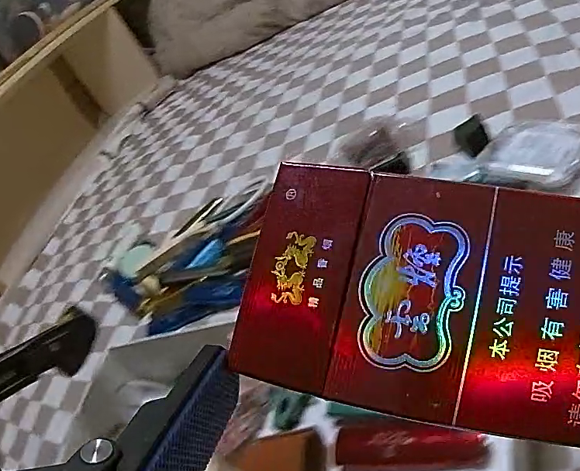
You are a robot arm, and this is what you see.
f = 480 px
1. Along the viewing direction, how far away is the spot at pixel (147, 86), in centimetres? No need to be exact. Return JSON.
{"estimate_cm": 120}
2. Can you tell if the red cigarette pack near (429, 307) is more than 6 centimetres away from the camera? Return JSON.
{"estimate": true}
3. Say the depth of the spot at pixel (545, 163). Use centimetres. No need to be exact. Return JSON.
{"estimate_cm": 28}
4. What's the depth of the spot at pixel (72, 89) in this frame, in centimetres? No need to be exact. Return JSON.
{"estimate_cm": 123}
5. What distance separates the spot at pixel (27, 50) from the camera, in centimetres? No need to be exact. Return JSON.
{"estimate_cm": 85}
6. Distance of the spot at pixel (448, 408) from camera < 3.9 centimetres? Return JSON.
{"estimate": false}
